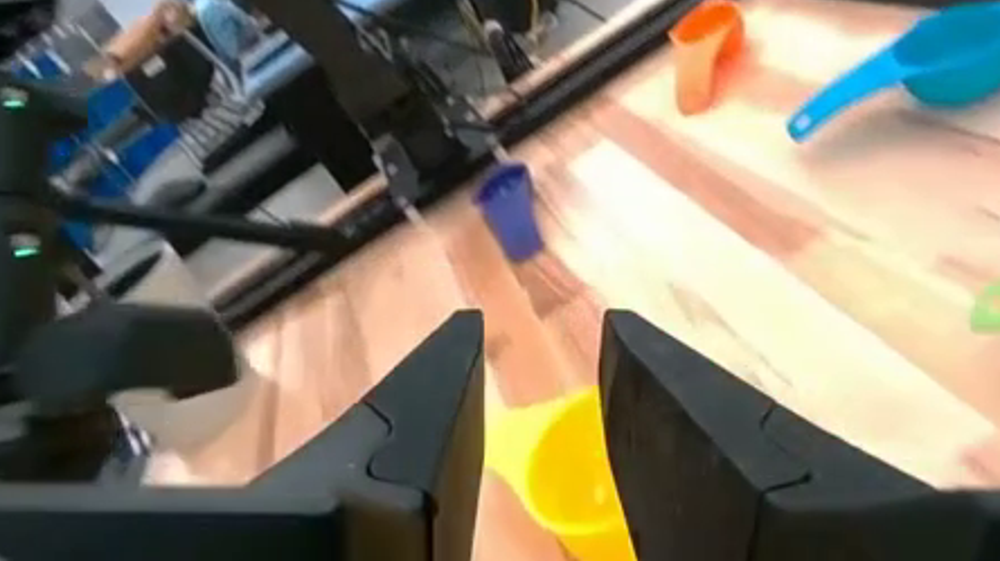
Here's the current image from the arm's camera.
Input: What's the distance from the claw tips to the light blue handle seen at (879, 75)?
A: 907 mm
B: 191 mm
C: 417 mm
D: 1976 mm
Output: C
